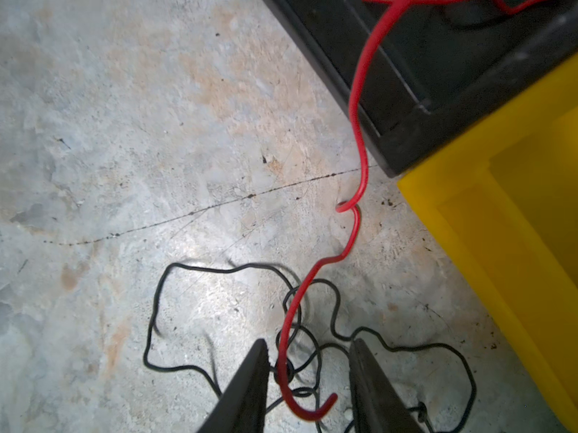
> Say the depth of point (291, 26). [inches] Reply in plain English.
The depth of point (291, 26) is 4.0 inches.
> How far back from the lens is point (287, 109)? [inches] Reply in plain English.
As far as I can tell, point (287, 109) is 5.1 inches from the camera.
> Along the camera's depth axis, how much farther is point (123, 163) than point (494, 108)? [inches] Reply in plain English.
Along the optical axis, point (123, 163) is offset behind point (494, 108) by 2.9 inches.
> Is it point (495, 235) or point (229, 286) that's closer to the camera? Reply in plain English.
Comparing point (495, 235) and point (229, 286), the smaller distance from the camera belongs to point (495, 235).
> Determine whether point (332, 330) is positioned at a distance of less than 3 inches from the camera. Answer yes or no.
no
